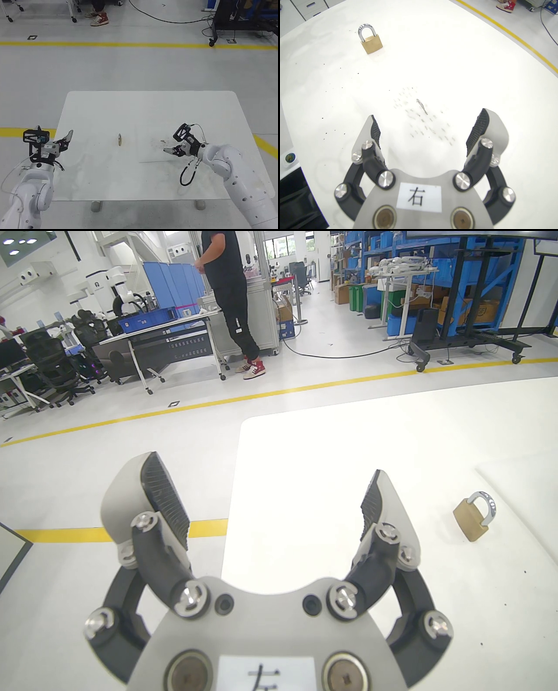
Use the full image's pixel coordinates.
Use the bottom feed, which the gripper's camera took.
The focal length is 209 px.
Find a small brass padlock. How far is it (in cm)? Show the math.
Pixel: (471, 518)
Edges: (466, 498), (487, 531)
Span in the image = √((487 − 466)² + (531 − 498)²) = 39 px
Actual span ≈ 4.3 cm
Distance = focal length × actual span / span in the image = 209 × 4.3 / 39 = 23.0 cm
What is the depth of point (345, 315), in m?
4.198
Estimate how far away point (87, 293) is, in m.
2.647
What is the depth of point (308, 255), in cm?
548.4
